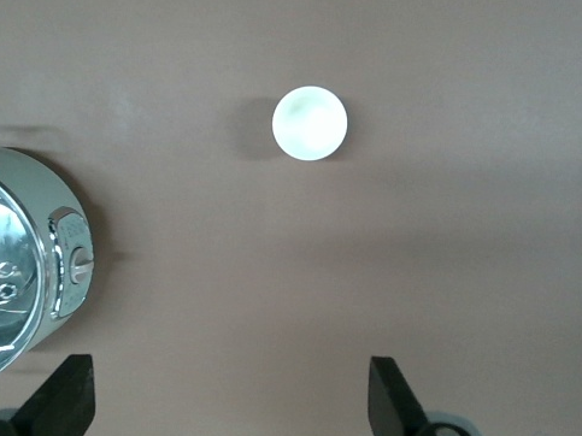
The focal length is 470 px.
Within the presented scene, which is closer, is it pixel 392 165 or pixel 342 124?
pixel 342 124

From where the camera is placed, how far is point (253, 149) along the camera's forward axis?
571 mm

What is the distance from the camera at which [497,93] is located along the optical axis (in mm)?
573

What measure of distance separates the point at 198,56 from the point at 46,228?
10.37 inches

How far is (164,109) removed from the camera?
55.7 centimetres

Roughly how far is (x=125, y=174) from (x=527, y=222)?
1.652 feet

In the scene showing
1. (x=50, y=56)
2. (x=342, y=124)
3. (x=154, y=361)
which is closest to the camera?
(x=342, y=124)

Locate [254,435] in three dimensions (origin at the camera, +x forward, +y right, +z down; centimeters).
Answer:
(62.9, -4.9, 29.1)

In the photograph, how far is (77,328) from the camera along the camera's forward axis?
59.5 cm

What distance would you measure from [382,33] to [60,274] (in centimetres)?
45.3

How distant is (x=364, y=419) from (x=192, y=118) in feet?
1.479

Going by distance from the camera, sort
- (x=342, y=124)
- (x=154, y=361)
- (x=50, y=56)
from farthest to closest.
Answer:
(x=154, y=361), (x=50, y=56), (x=342, y=124)

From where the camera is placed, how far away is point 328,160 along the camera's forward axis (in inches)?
22.71

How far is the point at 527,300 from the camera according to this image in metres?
0.616

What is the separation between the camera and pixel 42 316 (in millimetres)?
458

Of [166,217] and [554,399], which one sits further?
[554,399]

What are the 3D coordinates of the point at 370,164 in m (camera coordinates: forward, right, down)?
(0.580, 0.097, -0.066)

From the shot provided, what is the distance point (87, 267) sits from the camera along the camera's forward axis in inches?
19.83

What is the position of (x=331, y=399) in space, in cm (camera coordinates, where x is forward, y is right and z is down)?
(62.5, 5.3, 23.8)

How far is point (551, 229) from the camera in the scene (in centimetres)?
60.3

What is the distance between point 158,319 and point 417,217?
13.95 inches

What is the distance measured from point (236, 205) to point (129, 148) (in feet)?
0.491

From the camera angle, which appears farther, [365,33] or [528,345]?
[528,345]
